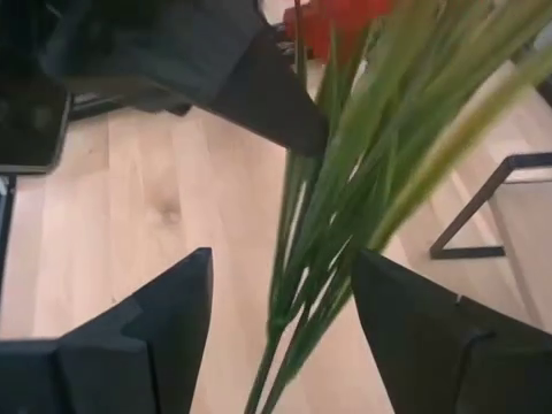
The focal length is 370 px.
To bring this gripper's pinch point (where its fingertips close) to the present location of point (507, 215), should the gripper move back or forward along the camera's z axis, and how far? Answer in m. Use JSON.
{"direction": "forward", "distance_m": 0.155}

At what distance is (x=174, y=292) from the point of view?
7.3cm

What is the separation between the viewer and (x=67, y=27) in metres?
0.091

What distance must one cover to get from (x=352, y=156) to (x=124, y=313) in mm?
84

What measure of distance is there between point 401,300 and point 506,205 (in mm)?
231

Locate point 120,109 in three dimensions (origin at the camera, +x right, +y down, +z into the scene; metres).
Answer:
(-0.237, -0.148, 0.547)

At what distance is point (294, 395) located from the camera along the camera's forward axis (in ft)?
1.158

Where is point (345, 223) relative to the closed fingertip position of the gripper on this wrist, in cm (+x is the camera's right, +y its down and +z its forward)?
(2.1, -1.2, 1.7)

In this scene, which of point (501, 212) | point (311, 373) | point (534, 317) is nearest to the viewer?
point (534, 317)

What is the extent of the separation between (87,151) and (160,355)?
52.9 centimetres

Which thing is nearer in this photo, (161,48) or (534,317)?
(161,48)

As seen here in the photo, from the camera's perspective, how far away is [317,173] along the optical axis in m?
0.124

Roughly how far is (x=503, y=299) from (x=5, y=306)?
54.5 cm

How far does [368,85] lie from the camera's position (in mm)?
117

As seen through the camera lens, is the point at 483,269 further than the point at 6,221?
No

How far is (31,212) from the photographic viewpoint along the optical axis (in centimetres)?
47.6

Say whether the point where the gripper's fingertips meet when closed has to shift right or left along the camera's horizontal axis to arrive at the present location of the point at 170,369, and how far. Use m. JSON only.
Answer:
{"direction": "left", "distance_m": 0.022}

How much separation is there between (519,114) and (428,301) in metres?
0.505

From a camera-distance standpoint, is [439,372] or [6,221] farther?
[6,221]

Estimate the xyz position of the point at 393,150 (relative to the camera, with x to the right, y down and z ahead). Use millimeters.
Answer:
(37, -18, 122)

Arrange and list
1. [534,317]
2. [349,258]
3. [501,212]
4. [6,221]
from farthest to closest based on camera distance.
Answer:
[6,221], [501,212], [534,317], [349,258]

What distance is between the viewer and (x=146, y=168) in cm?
49.2

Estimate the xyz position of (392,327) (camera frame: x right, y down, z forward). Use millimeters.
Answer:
(25, 26, 84)

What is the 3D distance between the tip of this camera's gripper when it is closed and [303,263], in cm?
2.2

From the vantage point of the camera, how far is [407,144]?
0.122m

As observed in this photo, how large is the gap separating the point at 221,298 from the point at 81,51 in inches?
13.23

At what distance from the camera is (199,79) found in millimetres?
108
